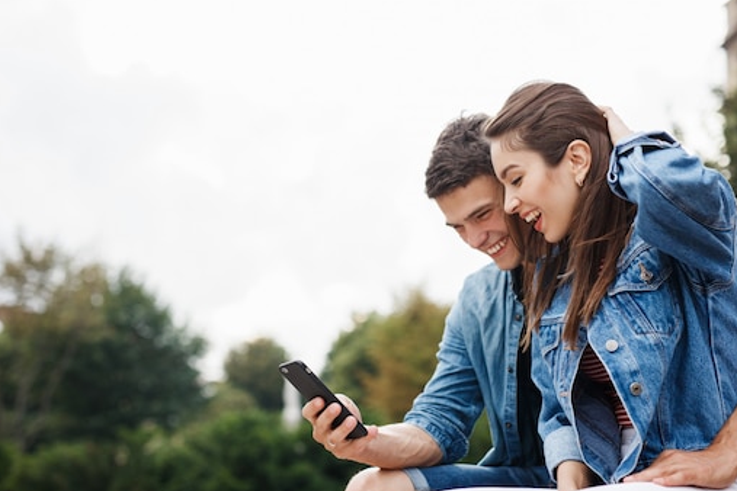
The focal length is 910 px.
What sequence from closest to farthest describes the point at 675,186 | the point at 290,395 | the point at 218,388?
1. the point at 675,186
2. the point at 290,395
3. the point at 218,388

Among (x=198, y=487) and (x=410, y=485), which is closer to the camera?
(x=410, y=485)

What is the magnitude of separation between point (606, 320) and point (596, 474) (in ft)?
1.44

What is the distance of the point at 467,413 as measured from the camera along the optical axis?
3.07 meters

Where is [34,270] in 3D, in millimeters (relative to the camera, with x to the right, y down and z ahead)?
(-10589, 808, 29127)

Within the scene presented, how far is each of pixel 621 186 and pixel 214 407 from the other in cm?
4288

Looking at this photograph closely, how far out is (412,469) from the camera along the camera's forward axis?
2759mm

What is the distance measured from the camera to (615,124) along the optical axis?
7.56 feet

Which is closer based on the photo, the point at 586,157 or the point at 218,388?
the point at 586,157

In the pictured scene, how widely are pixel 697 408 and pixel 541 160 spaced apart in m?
0.71

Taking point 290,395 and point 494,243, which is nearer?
point 494,243

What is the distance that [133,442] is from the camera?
1682cm

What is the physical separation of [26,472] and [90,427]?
21.1 m

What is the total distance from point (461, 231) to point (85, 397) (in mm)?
36661

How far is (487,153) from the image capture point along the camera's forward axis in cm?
318

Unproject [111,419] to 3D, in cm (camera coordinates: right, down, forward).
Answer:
(-1058, 715, 3768)

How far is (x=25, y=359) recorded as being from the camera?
3231 centimetres

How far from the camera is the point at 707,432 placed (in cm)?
211

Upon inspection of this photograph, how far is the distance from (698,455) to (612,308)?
393 mm

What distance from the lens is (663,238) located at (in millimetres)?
2027

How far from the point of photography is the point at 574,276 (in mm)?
2323

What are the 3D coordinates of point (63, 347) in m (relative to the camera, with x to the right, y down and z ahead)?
(-11.20, 3.76, 33.68)

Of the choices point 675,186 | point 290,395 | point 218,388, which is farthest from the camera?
point 218,388
